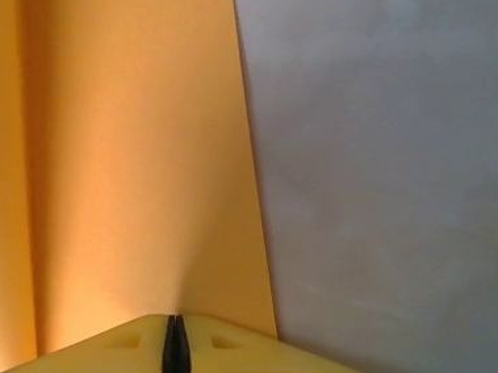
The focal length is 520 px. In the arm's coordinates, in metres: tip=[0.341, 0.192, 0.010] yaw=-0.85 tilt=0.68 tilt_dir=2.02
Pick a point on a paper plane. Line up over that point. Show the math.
Paper plane: pixel (84, 87)
Spot straight below the gripper: (184, 336)
Error right in the picture ≈ -0.021 m
Error up in the picture ≈ 0.044 m
Picture right, in the arm's axes = (cos(yaw), sin(yaw)) = (cos(-0.85), sin(-0.85)) = (0.660, -0.751)
Picture up, in the arm's axes = (-sin(yaw), cos(yaw)) = (0.751, 0.660)
Move = error right * picture right + error up * picture up = -0.021 * (0.660, -0.751) + 0.044 * (0.751, 0.660) = (0.019, 0.045) m
Target = tip + move = (0.341, 0.192) + (0.019, 0.045) = (0.360, 0.237) m
Length of the move = sqrt(0.019^2 + 0.045^2) = 0.049 m
Lined up before the move (within 0.02 m)? 0.049 >= 0.02, so no
